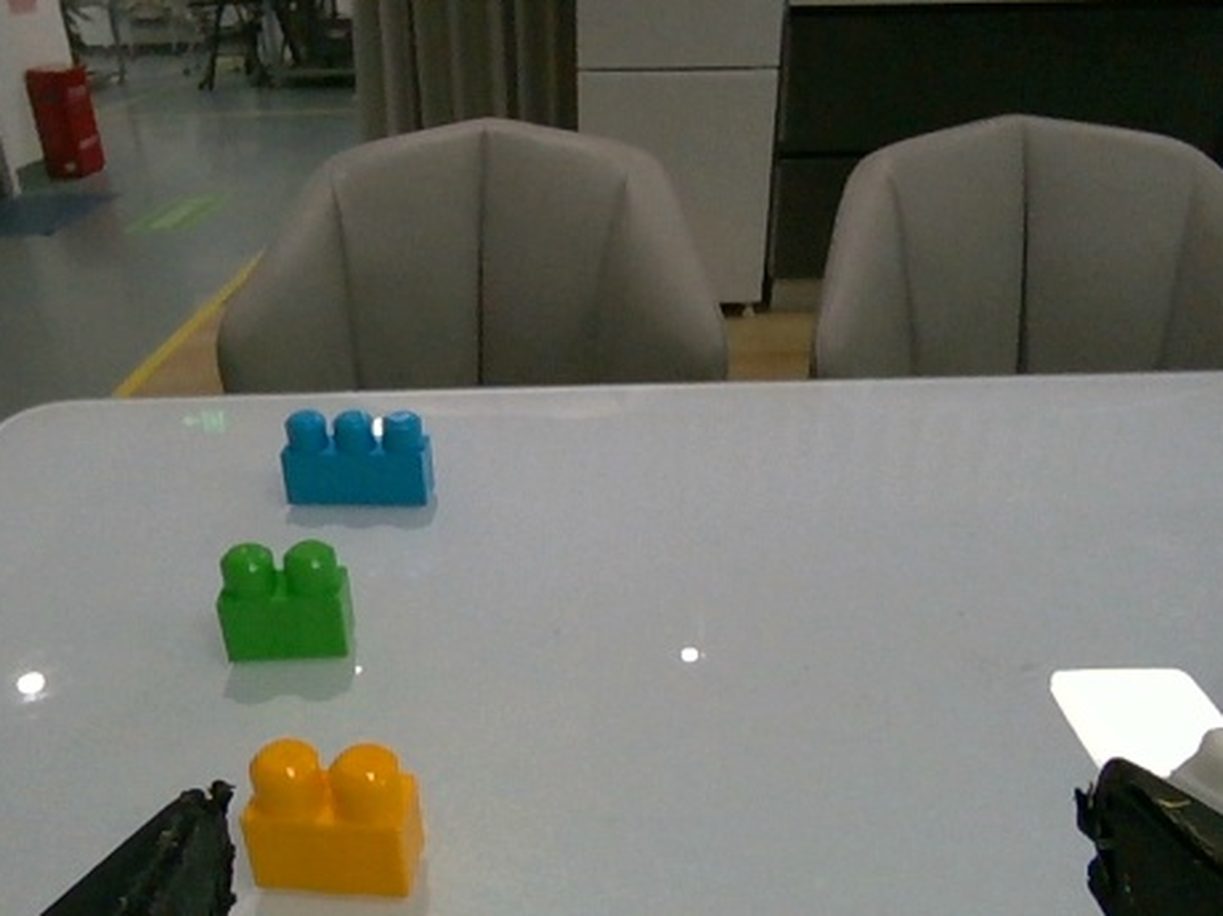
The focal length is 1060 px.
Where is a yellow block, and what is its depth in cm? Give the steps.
Position in the image: (330, 819)
Endpoints: (242, 813), (422, 824)
Apparent span = √((422 − 242)² + (824 − 813)²) = 180 px
True span ≈ 6.9 cm
Depth = focal length × true span ÷ apparent span = 1060 × 6.9 ÷ 180 = 40.6 cm
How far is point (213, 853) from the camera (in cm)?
9.6
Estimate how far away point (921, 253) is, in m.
1.026
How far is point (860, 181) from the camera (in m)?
1.032
